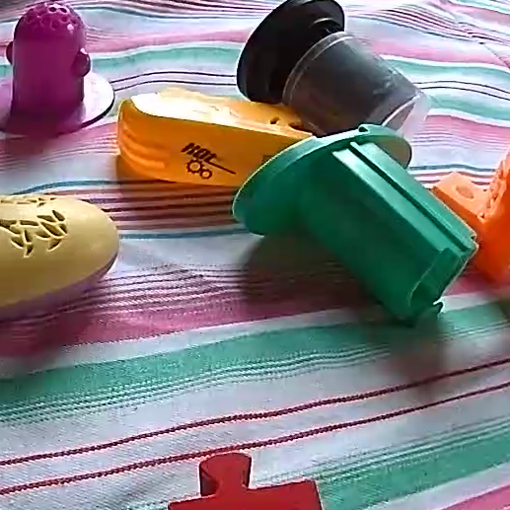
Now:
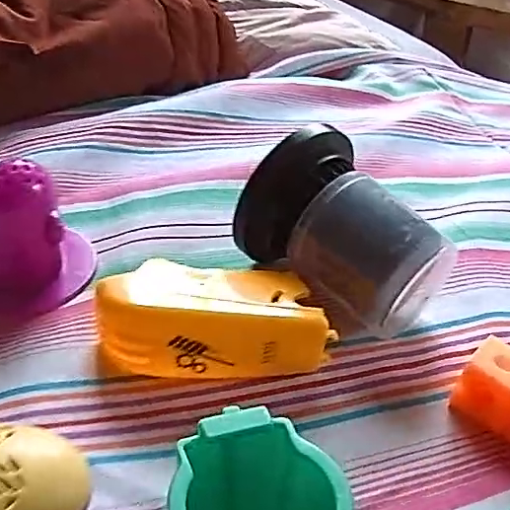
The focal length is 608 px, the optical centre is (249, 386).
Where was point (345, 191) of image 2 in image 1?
[336, 46]
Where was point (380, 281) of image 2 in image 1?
[361, 117]
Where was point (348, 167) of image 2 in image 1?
[339, 27]
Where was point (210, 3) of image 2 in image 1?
out of view
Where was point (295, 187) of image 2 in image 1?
[292, 42]
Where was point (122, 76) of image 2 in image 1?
out of view
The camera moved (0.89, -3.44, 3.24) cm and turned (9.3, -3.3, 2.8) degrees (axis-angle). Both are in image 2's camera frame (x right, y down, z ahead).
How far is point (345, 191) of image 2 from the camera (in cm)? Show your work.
Match in image 1: (336, 46)
Lens distortion: too large to triangulate
Depth by eye ≈ 19.0 cm
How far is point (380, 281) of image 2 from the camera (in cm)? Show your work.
Match in image 1: (361, 117)
Lens distortion: too large to triangulate
Depth by eye ≈ 18.6 cm
